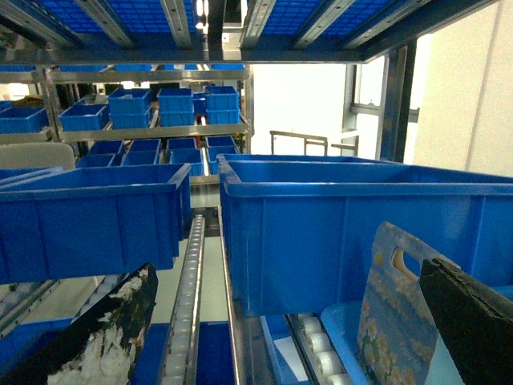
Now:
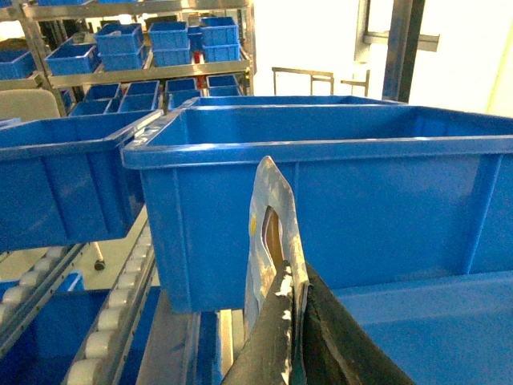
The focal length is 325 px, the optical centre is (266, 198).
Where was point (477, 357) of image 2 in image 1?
hidden
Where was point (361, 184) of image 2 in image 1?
[390, 214]
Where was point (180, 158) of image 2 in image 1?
[269, 190]
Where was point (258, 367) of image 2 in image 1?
on the gripper
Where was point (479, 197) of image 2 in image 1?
[472, 227]
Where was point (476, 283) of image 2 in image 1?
hidden
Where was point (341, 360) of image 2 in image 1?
on the gripper
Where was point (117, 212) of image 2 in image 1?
[168, 246]
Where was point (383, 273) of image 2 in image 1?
hidden
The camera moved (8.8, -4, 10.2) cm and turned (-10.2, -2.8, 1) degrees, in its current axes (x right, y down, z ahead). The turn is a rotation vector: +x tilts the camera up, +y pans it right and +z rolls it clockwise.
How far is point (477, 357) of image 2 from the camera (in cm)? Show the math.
In image 1: hidden, so can't triangulate
Estimated depth ≈ 28.0 cm
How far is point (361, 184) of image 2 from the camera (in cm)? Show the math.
In image 1: (390, 214)
Lens distortion: small
Without the rotation = (390, 214) rotated by (10.2, 2.8, -1) degrees = (409, 153)
Parallax in x = 409 − 361 = 48 px
Pixels from centre = 409 − 266 = 143 px
Depth = (focal length × move right − pixels from centre × move ahead) ÷ parallax = (325 × 8.8 − 143 × 10.2) ÷ 48 = (2860 − 1458.6) ÷ 48 = 1401.4 ÷ 48 = 29.2 cm
